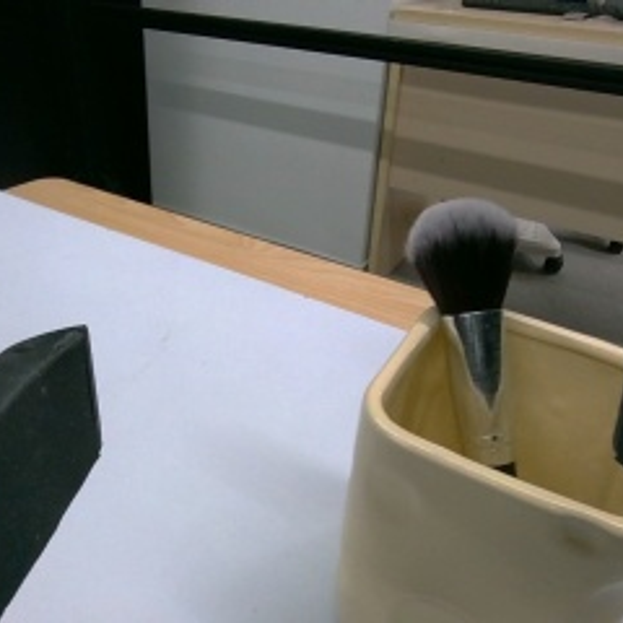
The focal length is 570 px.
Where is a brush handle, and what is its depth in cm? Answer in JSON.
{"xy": [476, 330], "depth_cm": 18.2}
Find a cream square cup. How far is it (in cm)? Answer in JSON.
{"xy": [476, 543], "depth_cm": 14.2}
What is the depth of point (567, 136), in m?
1.22
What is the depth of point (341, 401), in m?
0.32
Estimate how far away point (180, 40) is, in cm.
160.2
